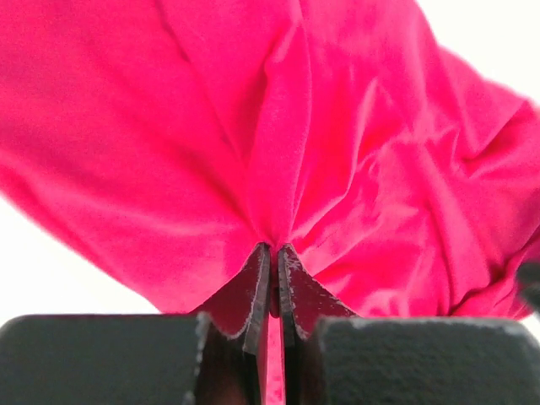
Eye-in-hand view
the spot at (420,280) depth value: 11 inches
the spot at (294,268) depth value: 4 inches
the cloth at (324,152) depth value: 8 inches
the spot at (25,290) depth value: 8 inches
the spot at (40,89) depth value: 7 inches
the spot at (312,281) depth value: 4 inches
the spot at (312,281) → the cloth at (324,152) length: 5 inches
